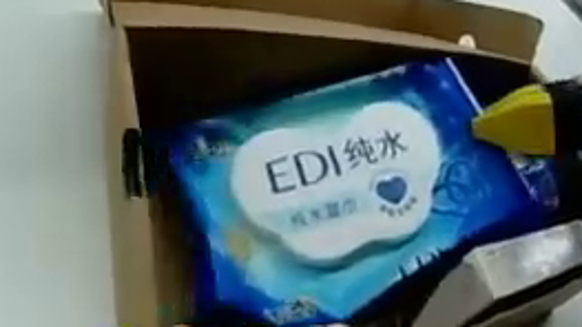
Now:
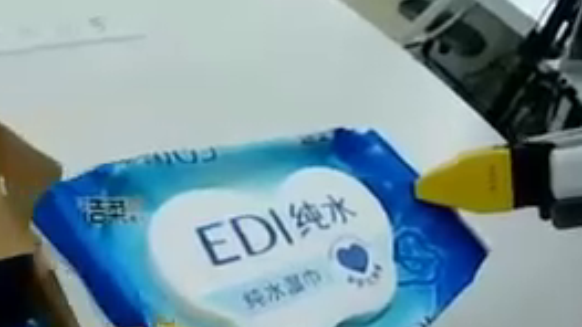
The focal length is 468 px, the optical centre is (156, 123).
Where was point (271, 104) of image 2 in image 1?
[553, 66]
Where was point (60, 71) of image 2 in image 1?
hidden
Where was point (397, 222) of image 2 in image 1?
moved
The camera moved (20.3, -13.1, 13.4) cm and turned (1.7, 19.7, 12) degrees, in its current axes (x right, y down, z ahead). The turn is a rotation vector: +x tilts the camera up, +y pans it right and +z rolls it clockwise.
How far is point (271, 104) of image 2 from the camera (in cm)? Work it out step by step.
Match in image 1: (553, 66)
Lens distortion: too large to triangulate
Estimated depth ≈ 46.8 cm
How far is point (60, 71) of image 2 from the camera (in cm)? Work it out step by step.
Match in image 1: hidden, so can't triangulate
Estimated depth ≈ 43.5 cm
